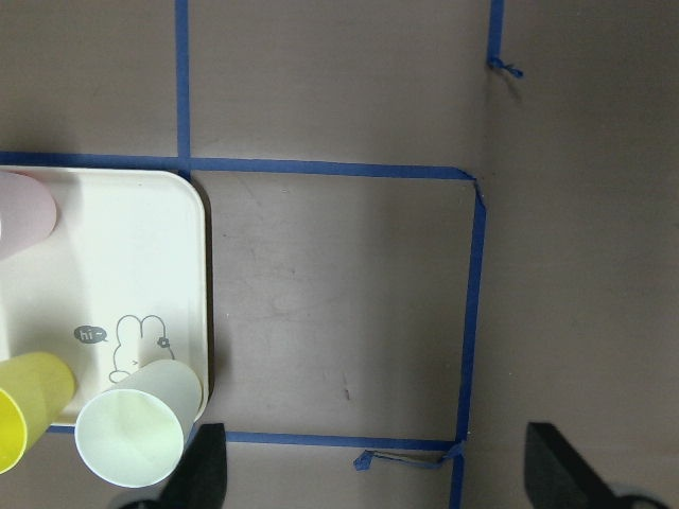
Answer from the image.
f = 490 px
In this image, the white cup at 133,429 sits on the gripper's left.
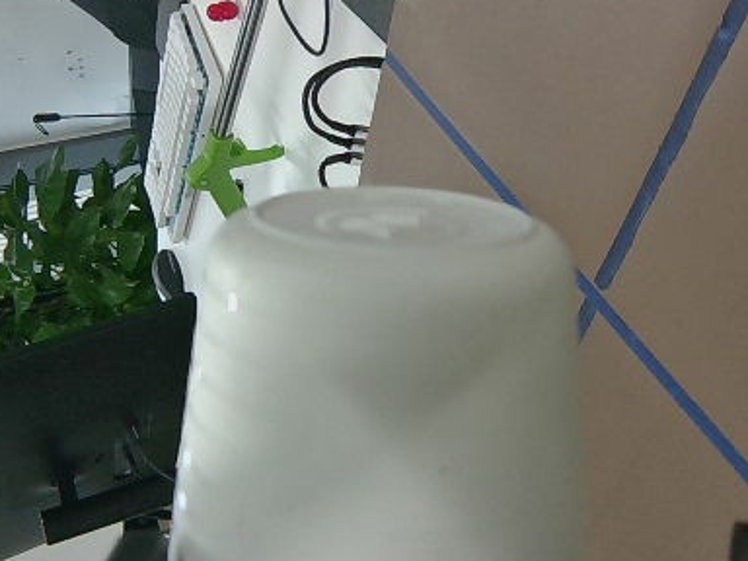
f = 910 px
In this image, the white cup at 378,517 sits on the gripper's left.
